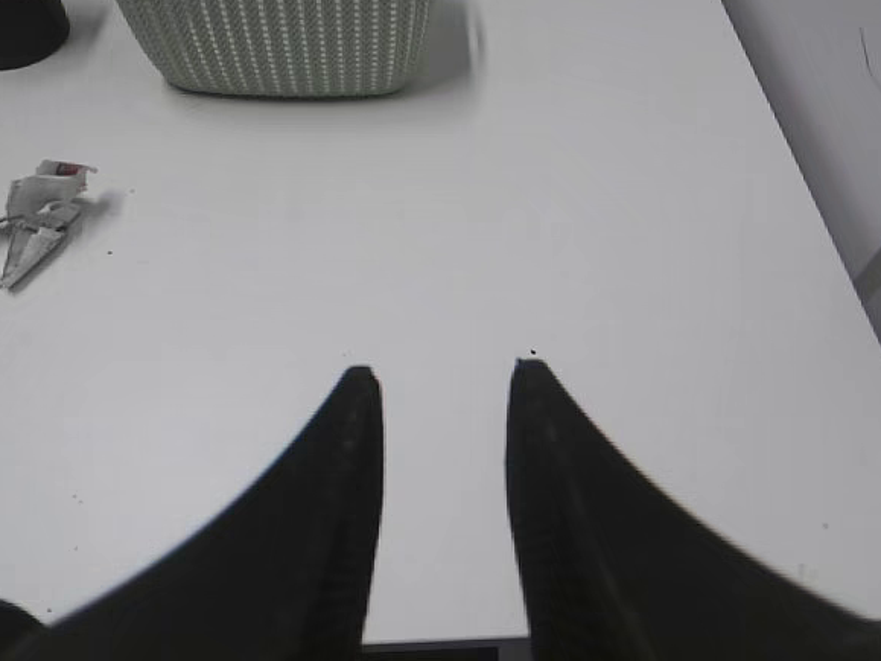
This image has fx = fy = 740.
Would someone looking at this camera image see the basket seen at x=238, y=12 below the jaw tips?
no
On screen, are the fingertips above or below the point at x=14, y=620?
above
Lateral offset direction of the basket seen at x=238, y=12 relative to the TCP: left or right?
left
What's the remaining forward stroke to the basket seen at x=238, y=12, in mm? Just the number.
361
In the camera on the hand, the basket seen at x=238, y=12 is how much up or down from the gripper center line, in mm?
27 up
